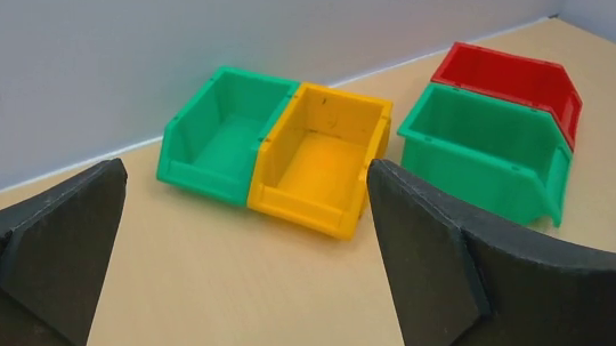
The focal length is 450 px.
Prompt: How far does the yellow bin near (317, 153) sit to either side of the jaws? A rough figure will do. Tell me briefly.
Response: Roughly 8 cm right.

Prompt: With 10 cm more along my pointing direction, would I still be short of the yellow bin near (317, 153)?
Response: yep

